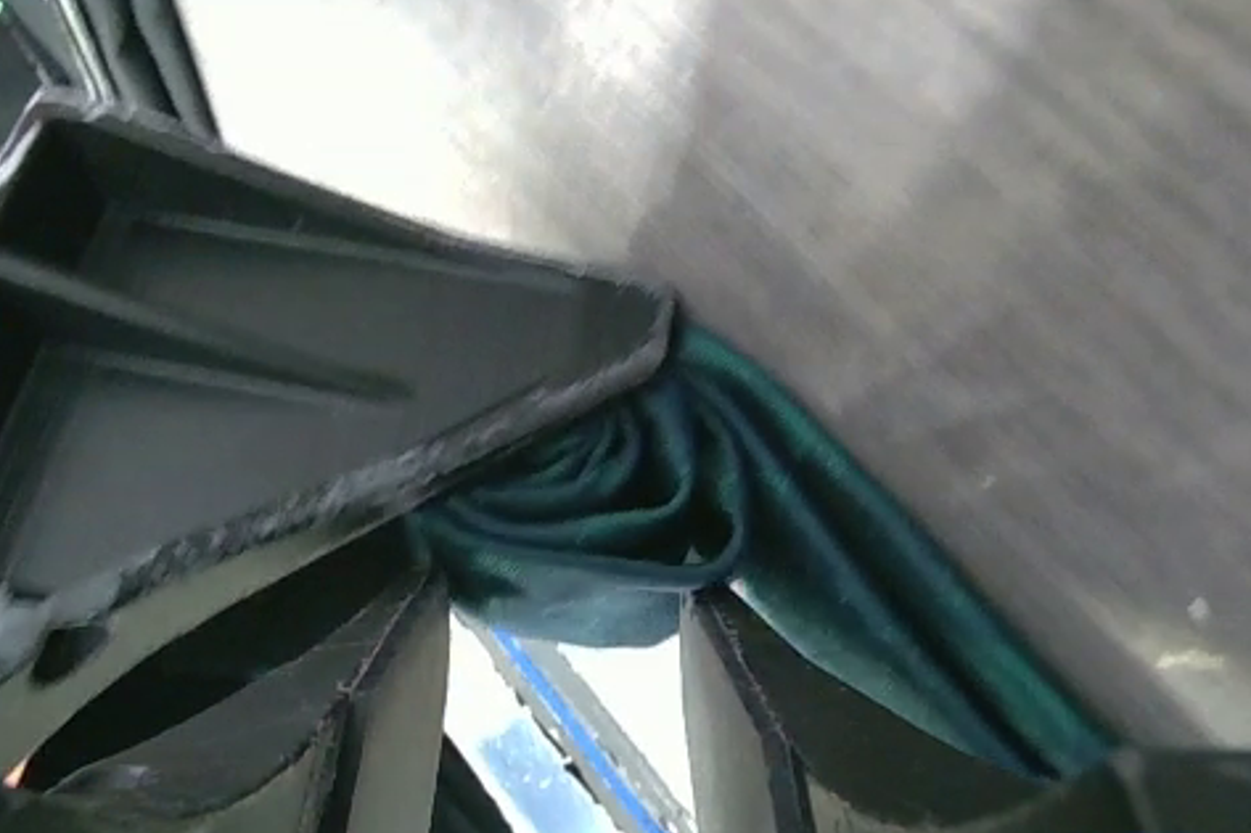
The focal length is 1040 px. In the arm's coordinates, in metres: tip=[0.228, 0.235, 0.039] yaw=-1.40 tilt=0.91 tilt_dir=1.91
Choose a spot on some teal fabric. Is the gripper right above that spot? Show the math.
Teal fabric: pixel (707, 482)
Spot straight below the gripper: (558, 594)
Gap right in the picture ≈ 0.006 m
Gap up in the picture ≈ 0.018 m
Picture right, in the arm's axes = (cos(yaw), sin(yaw)) = (cos(-1.40), sin(-1.40)) = (0.170, -0.985)
Picture up, in the arm's axes = (-sin(yaw), cos(yaw)) = (0.985, 0.170)
Move = gap right * picture right + gap up * picture up = 0.006 * (0.170, -0.985) + 0.018 * (0.985, 0.170) = (0.019, -0.003) m
New position = tip + move = (0.228, 0.235) + (0.019, -0.003) = (0.247, 0.232) m
Distance to move = sqrt(0.019^2 + (-0.003)^2) = 0.019 m
Lined up (within 0.02 m)? 0.019 < 0.02, so yes
